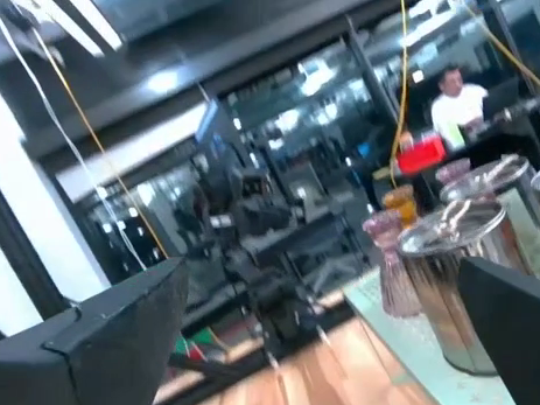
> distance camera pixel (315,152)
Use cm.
372.9 centimeters
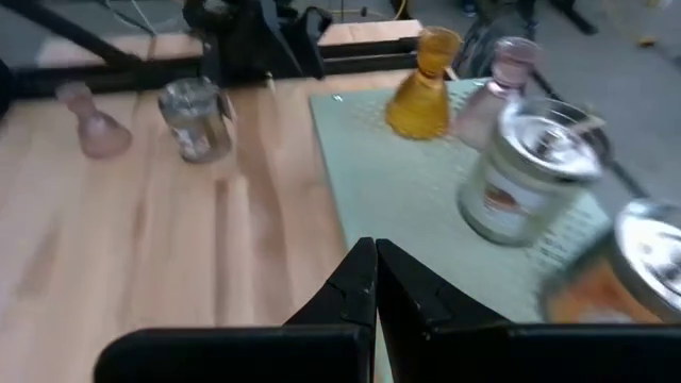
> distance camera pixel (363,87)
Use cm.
63.3 centimeters
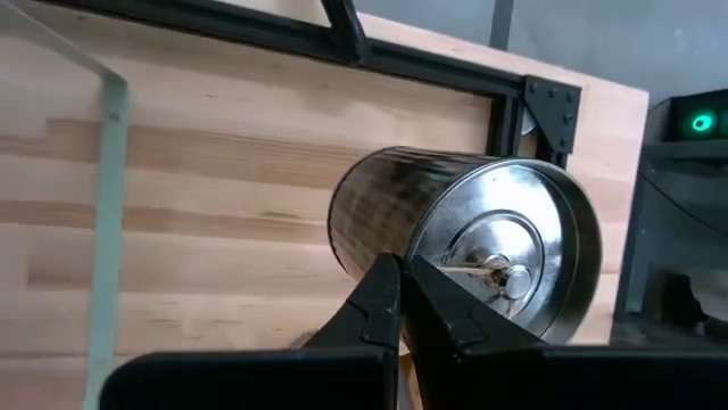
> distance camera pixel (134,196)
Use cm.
25.3 centimeters
